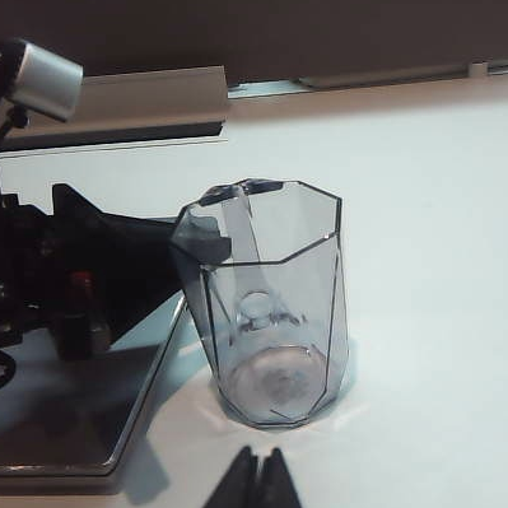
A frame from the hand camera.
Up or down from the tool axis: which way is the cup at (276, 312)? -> Down.
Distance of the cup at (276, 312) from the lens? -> Approximately 9.6in.
